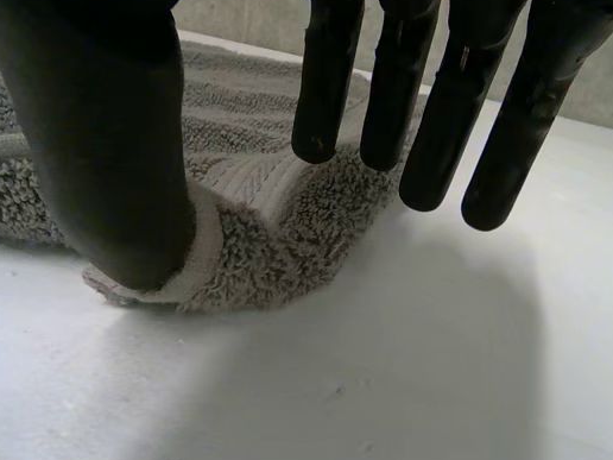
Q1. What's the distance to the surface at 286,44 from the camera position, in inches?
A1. Approximately 25 in

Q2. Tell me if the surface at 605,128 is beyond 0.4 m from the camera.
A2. Yes

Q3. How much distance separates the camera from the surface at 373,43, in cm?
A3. Approximately 60 cm

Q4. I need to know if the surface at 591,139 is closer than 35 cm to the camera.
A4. No

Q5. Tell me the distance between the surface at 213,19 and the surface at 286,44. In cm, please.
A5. Approximately 11 cm

